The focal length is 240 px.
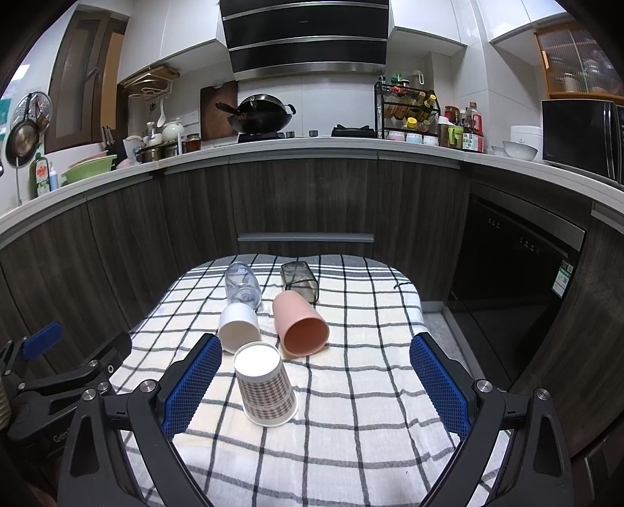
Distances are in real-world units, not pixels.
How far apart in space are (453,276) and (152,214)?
55.87 inches

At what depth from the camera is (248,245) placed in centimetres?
102.8

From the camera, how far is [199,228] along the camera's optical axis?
1.005 m

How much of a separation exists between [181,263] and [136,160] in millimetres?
759

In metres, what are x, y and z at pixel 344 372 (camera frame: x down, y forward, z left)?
(0.151, 0.322, -0.042)

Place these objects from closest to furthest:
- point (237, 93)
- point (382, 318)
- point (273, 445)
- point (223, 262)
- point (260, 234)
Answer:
point (273, 445) → point (382, 318) → point (223, 262) → point (260, 234) → point (237, 93)

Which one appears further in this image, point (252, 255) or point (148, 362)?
point (252, 255)

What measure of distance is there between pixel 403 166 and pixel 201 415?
0.955 meters

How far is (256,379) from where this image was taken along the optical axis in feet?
0.702

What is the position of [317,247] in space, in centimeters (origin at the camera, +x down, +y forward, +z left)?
(-8.7, 100.9, -0.9)

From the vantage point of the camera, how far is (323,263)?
63.4 centimetres

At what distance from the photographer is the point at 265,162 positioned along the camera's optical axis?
855 millimetres

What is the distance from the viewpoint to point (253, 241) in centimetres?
102.0

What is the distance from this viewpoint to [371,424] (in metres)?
0.241

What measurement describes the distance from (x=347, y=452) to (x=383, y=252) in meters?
0.877

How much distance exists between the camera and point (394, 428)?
0.758 ft

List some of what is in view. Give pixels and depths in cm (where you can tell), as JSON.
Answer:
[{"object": "checked cloth", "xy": [370, 390], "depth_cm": 29.0}, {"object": "dark glass", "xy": [300, 281]}, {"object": "clear cup", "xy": [242, 286]}, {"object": "white cup", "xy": [238, 328], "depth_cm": 33.6}, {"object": "checked paper cup", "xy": [266, 384], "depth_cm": 22.0}]

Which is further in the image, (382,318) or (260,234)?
(260,234)
